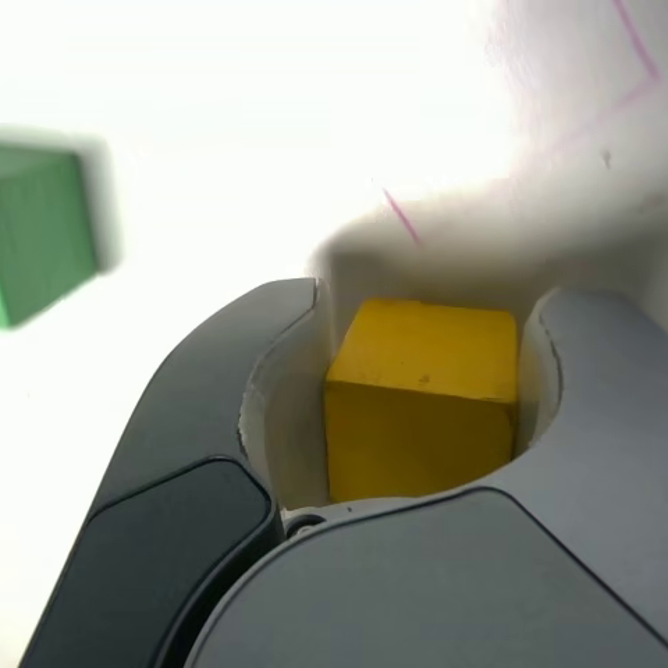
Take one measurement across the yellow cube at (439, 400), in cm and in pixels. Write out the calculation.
Real size ~ 3.9 cm
Edge pixels: (324, 400), (515, 400)
Size in pixels = 515 - 324 = 191 px
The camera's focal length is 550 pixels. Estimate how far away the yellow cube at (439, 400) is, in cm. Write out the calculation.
Depth = focal length * real size / size in pixels = 550 * 3.9 / 191 = 11.2 cm
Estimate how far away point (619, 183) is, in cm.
12.5
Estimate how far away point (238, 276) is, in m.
0.16
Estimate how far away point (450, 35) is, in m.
0.12
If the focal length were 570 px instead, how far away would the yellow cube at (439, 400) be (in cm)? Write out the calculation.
Depth = focal length * real size / size in pixels = 570 * 3.9 / 191 = 11.6 cm
